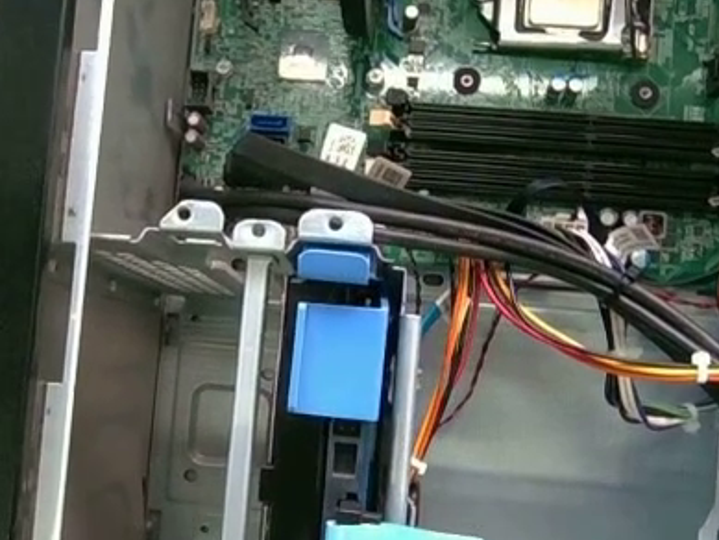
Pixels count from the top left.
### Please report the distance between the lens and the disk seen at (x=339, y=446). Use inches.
6.8 in.

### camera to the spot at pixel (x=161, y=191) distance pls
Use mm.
299 mm.

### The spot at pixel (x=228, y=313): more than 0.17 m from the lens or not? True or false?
True.

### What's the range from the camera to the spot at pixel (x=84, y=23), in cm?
17.0 cm.

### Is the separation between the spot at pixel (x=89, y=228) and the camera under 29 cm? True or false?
True.

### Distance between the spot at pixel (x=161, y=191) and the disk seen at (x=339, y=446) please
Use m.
0.165 m.

